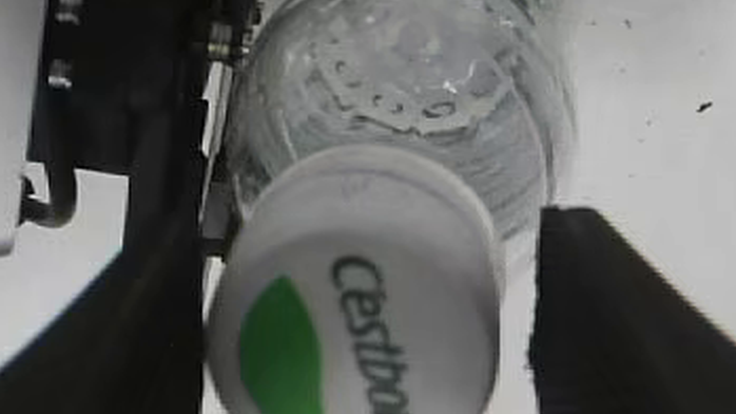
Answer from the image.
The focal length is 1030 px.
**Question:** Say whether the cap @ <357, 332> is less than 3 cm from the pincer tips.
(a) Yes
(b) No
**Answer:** a

